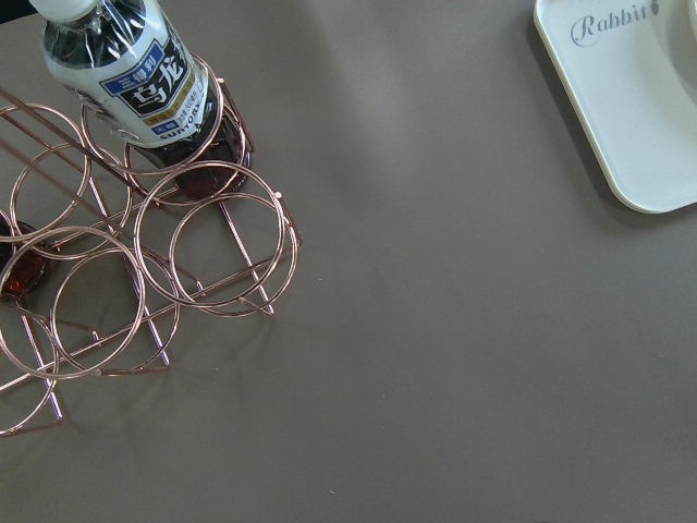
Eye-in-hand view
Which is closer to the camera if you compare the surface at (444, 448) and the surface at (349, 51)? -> The surface at (444, 448)
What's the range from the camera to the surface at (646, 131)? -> Approximately 419 mm
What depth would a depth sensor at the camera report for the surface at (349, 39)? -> Approximately 440 mm
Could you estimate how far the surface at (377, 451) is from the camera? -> Approximately 376 mm
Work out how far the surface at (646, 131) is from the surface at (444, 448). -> Approximately 306 mm
